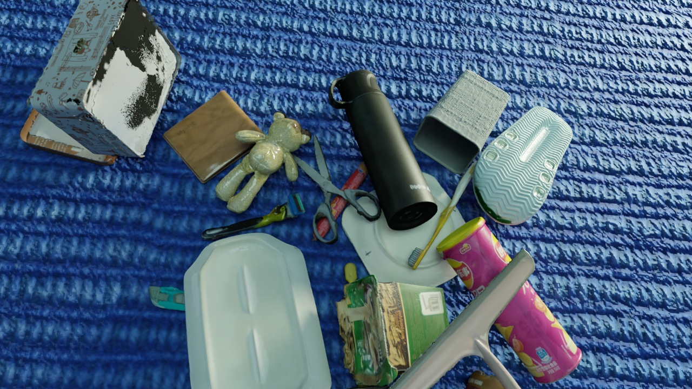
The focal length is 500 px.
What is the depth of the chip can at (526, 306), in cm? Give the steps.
Edge pixels: (456, 229), (564, 375)
Real size parallel to the image plane ≈ 23.2 cm
Apparent size = √((564 - 456)² + (375 - 229)²) = 182 px
Depth = focal length × real size / apparent size = 500 × 23.2 / 182 = 63.7 cm
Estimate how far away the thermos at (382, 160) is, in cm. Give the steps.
Edge pixels: (345, 75), (417, 226)
Real size parallel to the image plane ≈ 23.3 cm
Apparent size = √((417 - 345)² + (226 - 75)²) = 167 px
Depth = focal length × real size / apparent size = 500 × 23.3 / 167 = 69.8 cm
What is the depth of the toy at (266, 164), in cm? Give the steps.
Edge pixels: (279, 111), (241, 213)
Real size parallel to the image plane ≈ 15.1 cm
Apparent size = √((279 - 241)² + (213 - 111)²) = 109 px
Depth = focal length × real size / apparent size = 500 × 15.1 / 109 = 69.3 cm
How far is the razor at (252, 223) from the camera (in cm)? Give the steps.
Edge pixels: (203, 239), (301, 198)
Real size parallel to the image plane ≈ 14.5 cm
Apparent size = √((301 - 203)² + (239 - 198)²) = 106 px
Depth = focal length × real size / apparent size = 500 × 14.5 / 106 = 68.4 cm
